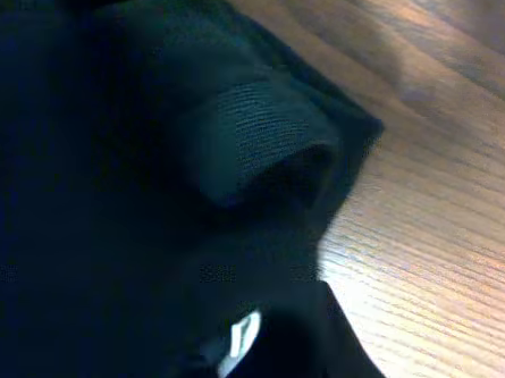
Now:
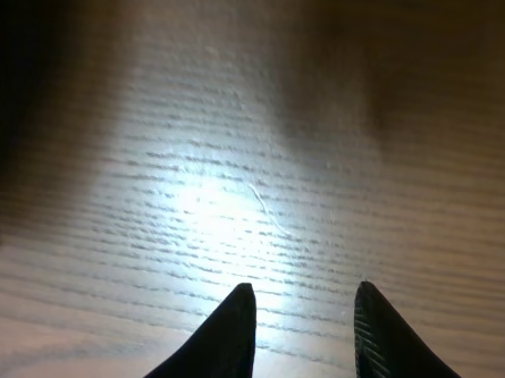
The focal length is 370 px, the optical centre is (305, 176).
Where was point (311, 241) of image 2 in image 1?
out of view
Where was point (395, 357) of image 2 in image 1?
on the gripper
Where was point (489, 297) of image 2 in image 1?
out of view
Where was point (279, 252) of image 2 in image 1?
out of view
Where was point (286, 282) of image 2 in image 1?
out of view
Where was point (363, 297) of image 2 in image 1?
on the gripper
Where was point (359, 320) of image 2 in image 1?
on the gripper
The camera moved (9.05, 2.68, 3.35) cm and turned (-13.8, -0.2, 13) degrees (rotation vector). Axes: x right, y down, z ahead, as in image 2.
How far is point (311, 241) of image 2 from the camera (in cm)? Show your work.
Match in image 1: out of view, so can't triangulate
Estimated depth ≈ 14.4 cm
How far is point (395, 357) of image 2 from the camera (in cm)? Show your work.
Match in image 1: it moves with the camera, so can't triangulate
Estimated depth ≈ 6.0 cm
